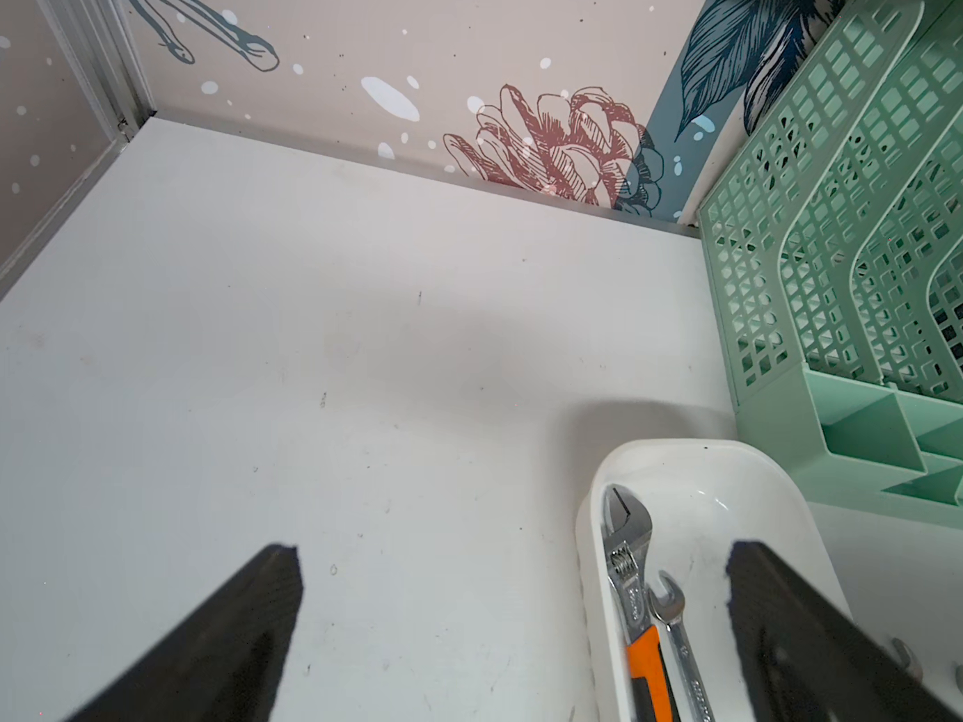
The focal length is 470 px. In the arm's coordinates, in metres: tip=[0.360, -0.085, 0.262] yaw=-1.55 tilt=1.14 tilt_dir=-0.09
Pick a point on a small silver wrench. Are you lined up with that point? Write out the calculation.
Small silver wrench: pixel (665, 607)
Spot straight below the gripper: (418, 642)
Gap right in the image ≈ 0.169 m
Gap up in the image ≈ 0.020 m
Image right, in the arm's axes = (cos(yaw), sin(yaw)) = (cos(-1.55), sin(-1.55)) = (0.021, -1.000)
Image up, in the arm's axes = (-sin(yaw), cos(yaw)) = (1.000, 0.021)
Move = gap right · image right + gap up · image up = 0.169 · (0.021, -1.000) + 0.020 · (1.000, 0.021) = (0.024, -0.169) m
Goal = tip + move = (0.360, -0.085) + (0.024, -0.169) = (0.384, -0.254) m
Distance to move = √(0.024² + (-0.169)²) = 0.171 m
Lined up (within 0.02 m)? 0.171 ≥ 0.02, so no
